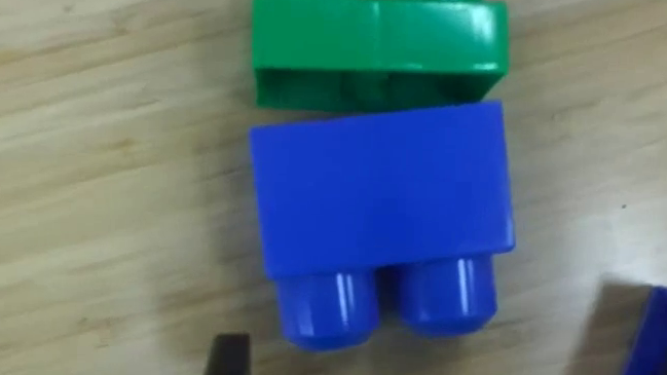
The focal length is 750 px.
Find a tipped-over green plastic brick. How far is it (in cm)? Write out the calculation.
Location: (403, 49)
Edges: (253, 22), (507, 22)
Span in pixels = 507 - 253 = 254 px
Physical span ≈ 6.1 cm
Depth = focal length * physical span / span in pixels = 750 * 6.1 / 254 = 18.0 cm
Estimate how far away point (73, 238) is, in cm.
21.0
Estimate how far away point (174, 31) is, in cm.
20.8
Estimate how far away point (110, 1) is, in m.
0.206
